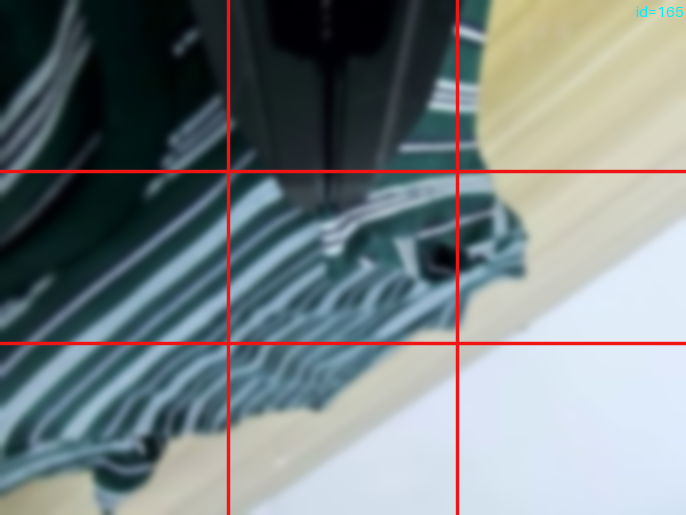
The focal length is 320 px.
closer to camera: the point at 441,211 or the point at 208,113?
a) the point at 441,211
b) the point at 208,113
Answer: b
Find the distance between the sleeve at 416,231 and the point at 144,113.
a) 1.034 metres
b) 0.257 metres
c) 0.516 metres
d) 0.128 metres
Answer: d
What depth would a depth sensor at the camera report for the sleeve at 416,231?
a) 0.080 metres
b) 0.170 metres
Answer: b
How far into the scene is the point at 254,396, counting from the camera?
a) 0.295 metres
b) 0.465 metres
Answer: a
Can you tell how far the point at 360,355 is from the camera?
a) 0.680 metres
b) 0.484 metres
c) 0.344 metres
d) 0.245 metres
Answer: c
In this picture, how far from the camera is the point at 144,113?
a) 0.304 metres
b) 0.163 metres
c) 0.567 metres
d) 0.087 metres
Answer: d
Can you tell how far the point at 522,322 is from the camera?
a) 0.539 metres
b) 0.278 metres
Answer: a
